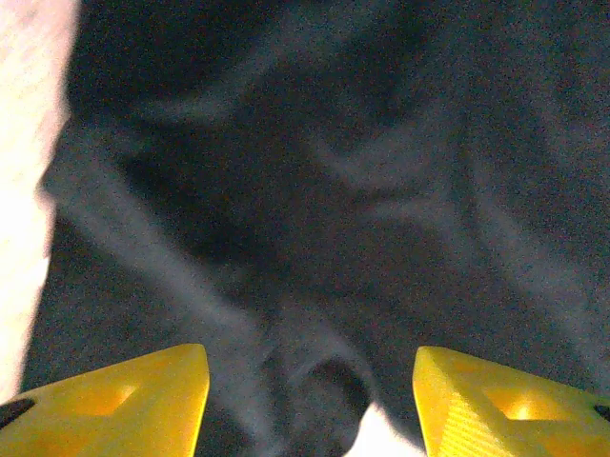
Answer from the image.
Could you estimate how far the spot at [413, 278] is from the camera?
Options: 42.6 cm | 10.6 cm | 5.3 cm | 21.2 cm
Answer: 21.2 cm
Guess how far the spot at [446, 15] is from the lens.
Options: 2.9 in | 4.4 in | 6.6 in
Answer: 6.6 in
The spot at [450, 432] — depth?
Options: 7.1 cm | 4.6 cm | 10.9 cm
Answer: 7.1 cm
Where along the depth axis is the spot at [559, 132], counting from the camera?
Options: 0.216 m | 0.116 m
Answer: 0.216 m
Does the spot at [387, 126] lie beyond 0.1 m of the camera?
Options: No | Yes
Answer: Yes
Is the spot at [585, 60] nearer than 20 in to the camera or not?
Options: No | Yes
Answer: Yes
